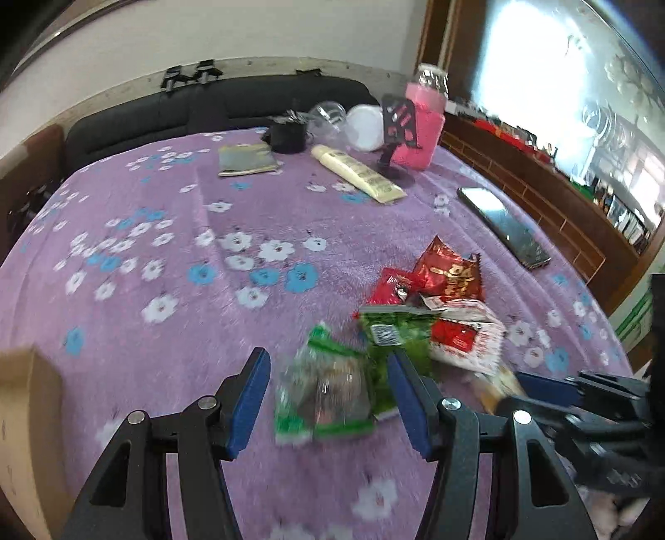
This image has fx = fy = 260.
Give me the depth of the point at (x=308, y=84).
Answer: It's roughly 1.054 m from the lens.
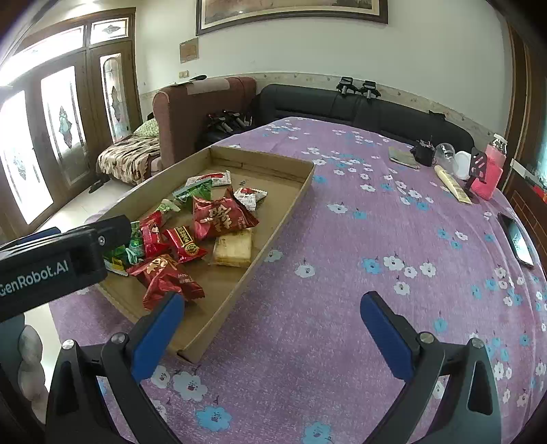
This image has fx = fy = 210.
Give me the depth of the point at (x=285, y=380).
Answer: It's roughly 0.125 m from the lens.
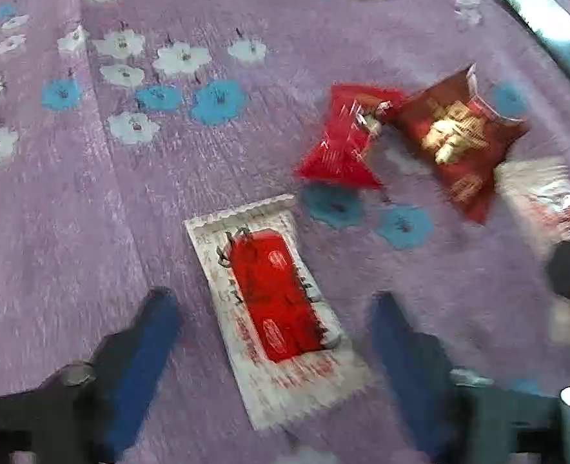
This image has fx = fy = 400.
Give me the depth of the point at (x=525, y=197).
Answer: It's roughly 0.124 m from the lens.
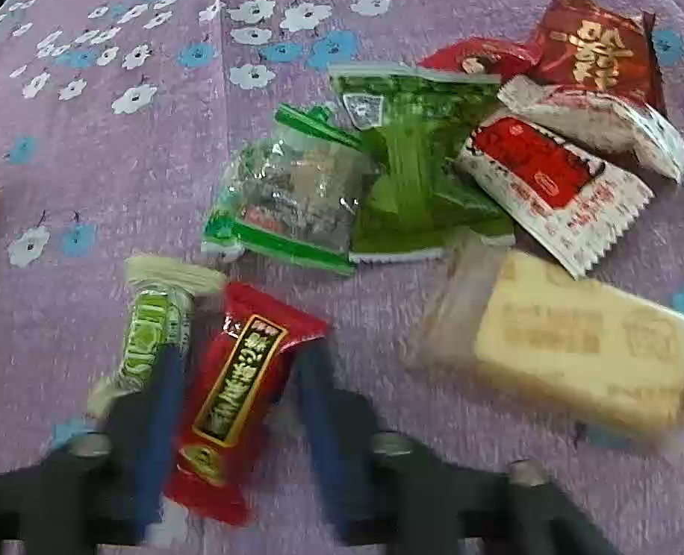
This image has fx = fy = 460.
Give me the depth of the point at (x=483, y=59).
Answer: It's roughly 0.155 m from the lens.
